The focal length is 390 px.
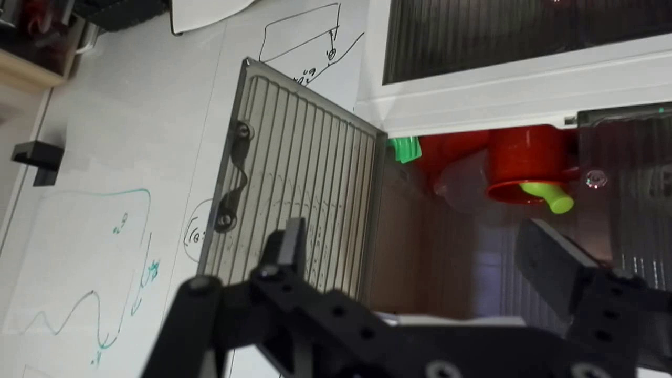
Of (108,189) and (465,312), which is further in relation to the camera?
(108,189)

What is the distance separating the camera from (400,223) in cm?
57.9

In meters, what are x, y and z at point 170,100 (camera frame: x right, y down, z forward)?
(-0.551, -0.297, 1.288)

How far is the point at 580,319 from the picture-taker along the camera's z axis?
0.090 metres

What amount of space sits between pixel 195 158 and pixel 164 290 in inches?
15.08

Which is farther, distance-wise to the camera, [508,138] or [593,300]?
[508,138]

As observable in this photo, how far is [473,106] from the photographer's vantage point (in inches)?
15.05

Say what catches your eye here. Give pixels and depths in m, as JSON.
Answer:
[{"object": "red cup", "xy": [525, 158], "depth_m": 0.418}]

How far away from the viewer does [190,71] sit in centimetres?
127.2

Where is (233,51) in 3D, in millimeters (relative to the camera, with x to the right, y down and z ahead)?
(-311, -419, 1168)

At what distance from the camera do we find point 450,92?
1.304 ft

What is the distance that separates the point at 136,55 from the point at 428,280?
1.439 m

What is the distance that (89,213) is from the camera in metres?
1.400

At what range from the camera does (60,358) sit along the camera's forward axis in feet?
4.198

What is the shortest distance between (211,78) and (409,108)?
0.944 meters

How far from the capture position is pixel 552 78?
0.353 m

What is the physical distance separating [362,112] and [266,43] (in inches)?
29.86

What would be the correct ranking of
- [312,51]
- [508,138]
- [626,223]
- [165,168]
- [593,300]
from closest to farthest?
[593,300] < [626,223] < [508,138] < [312,51] < [165,168]
